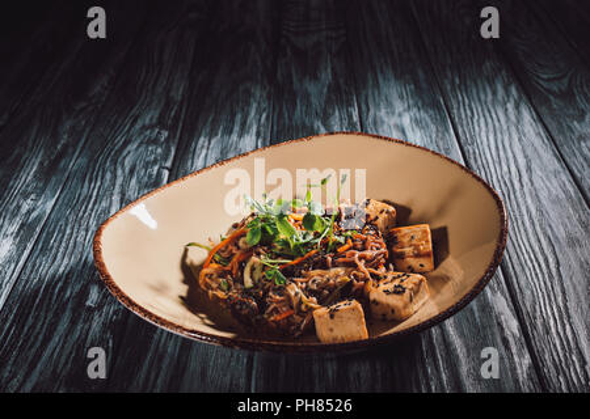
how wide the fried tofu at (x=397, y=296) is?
1.4 inches

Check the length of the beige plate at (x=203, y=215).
10.5 inches

